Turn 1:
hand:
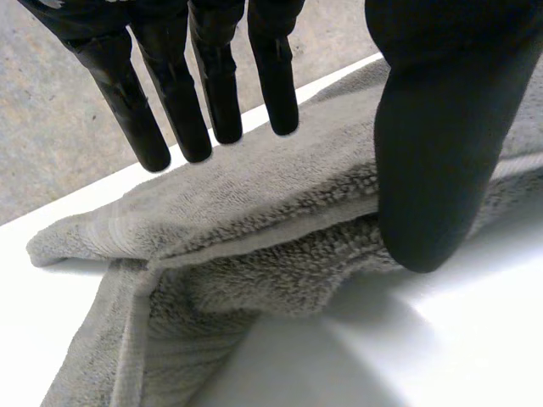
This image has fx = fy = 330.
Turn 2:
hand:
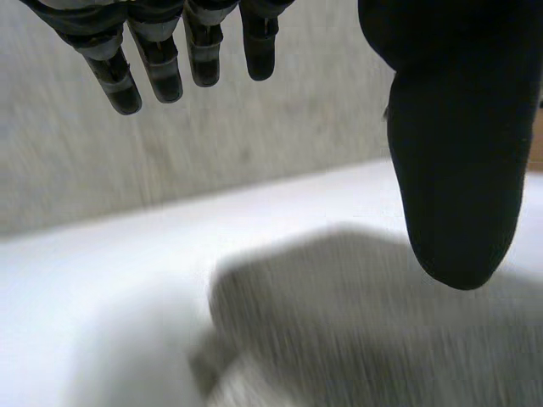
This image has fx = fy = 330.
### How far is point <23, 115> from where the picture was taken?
51.0 centimeters

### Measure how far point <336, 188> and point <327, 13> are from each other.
40.2 centimeters

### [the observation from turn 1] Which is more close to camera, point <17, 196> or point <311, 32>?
Point <17, 196>

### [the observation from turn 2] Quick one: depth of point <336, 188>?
67.3 centimeters

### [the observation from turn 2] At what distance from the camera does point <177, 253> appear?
43.9 centimeters

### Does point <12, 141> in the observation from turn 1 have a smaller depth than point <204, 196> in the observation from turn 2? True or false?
True

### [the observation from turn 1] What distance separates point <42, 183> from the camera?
56.8 centimeters

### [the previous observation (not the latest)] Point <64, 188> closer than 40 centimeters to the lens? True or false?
False

